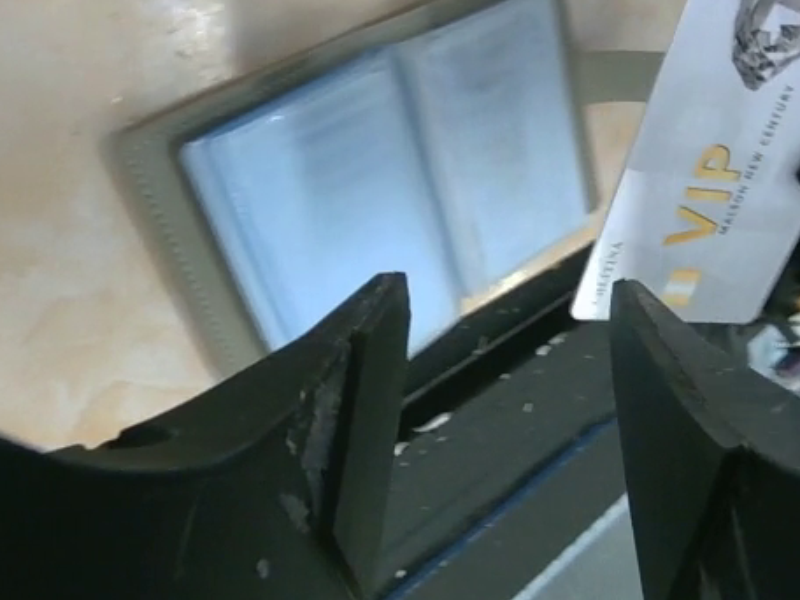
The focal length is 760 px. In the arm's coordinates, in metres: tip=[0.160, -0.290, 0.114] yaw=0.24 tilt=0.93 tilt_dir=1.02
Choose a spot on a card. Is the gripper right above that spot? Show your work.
Card: at (783, 50)
Going straight down, the gripper lands at: (289, 209)
Offset right in the picture ≈ 0.058 m
Offset up in the picture ≈ 0.047 m
Picture right, in the arm's axes = (cos(yaw), sin(yaw)) = (cos(0.24), sin(0.24)) = (0.971, 0.238)
Picture up, in the arm's axes = (-sin(yaw), cos(yaw)) = (-0.238, 0.971)
Move = offset right × picture right + offset up × picture up = 0.058 × (0.971, 0.238) + 0.047 × (-0.238, 0.971) = (0.045, 0.059) m
Goal = tip + move = (0.160, -0.290) + (0.045, 0.059) = (0.205, -0.231) m
Distance to move = √(0.045² + 0.059²) = 0.074 m
Lined up (within 0.02 m)? 0.074 ≥ 0.02, so no
